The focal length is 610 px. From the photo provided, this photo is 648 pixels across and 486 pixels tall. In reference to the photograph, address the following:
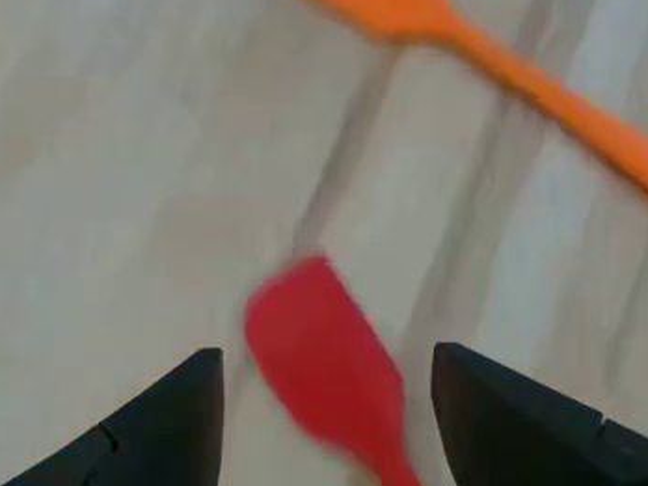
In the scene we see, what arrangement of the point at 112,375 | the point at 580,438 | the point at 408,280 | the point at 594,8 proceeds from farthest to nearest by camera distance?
1. the point at 594,8
2. the point at 408,280
3. the point at 112,375
4. the point at 580,438

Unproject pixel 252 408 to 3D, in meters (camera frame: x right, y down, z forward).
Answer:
(-0.023, 0.052, 0.188)

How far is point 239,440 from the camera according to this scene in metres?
0.185

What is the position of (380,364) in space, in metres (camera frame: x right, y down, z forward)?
(0.018, 0.039, 0.196)

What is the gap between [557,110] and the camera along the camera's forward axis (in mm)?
229

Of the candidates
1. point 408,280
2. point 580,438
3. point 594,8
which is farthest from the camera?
point 594,8

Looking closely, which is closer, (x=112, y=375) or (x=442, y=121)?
(x=112, y=375)

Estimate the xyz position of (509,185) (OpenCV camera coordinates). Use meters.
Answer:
(0.065, -0.020, 0.222)

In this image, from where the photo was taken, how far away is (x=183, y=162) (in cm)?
20.5

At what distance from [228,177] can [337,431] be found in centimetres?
9.1

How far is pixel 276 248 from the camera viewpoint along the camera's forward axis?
0.202m

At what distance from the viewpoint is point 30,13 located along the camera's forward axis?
0.209 metres

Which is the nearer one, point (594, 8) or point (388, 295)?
point (388, 295)

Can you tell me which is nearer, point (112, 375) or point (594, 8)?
point (112, 375)

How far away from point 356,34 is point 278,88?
3.7 centimetres

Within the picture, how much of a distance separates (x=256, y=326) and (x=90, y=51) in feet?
0.376

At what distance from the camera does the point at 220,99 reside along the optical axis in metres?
0.213

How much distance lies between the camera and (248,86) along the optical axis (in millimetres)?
215

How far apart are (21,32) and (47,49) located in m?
0.012

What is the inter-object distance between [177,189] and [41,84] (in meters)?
0.061

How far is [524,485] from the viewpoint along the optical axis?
0.077m

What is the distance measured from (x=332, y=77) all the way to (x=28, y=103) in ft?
0.353

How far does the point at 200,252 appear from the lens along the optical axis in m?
0.198
